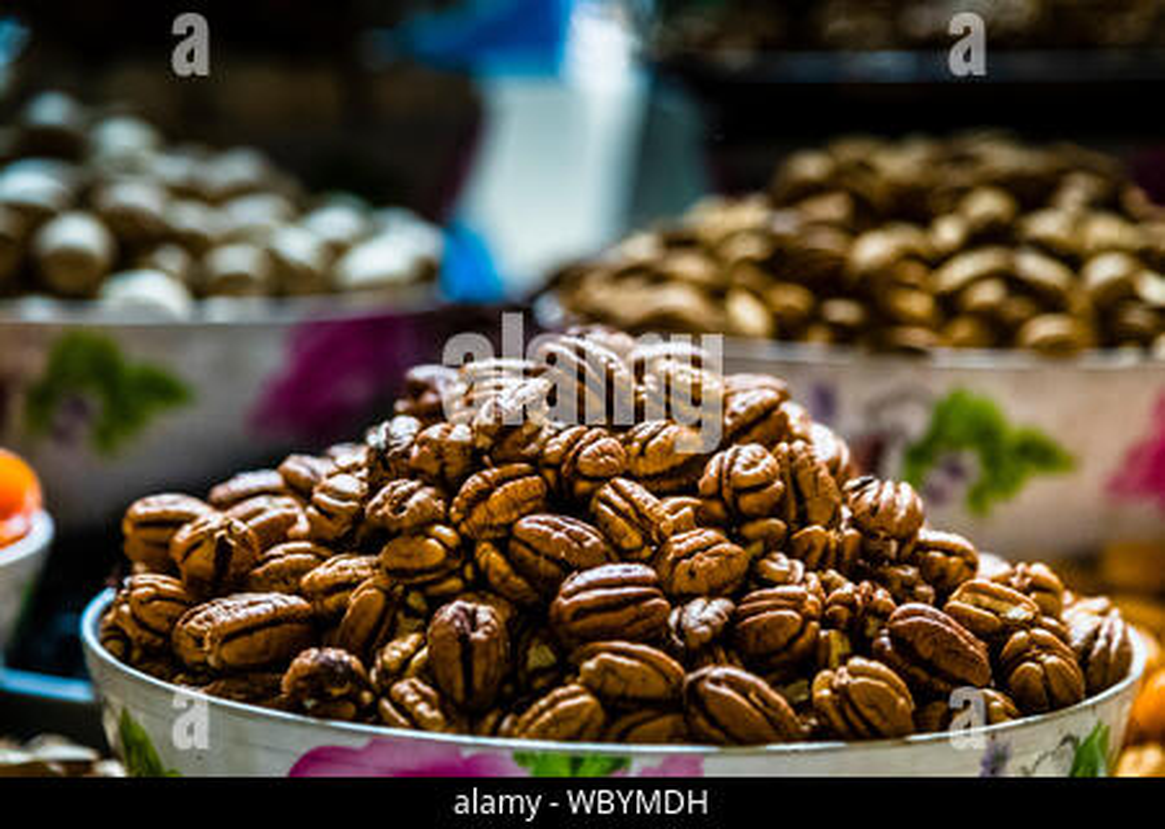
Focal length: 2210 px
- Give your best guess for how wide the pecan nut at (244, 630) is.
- approximately 1.6 centimetres
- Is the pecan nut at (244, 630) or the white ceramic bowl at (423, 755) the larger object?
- the white ceramic bowl
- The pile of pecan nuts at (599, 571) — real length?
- approximately 21.8 centimetres
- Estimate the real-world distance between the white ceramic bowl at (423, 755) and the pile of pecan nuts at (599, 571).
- approximately 5.7 centimetres
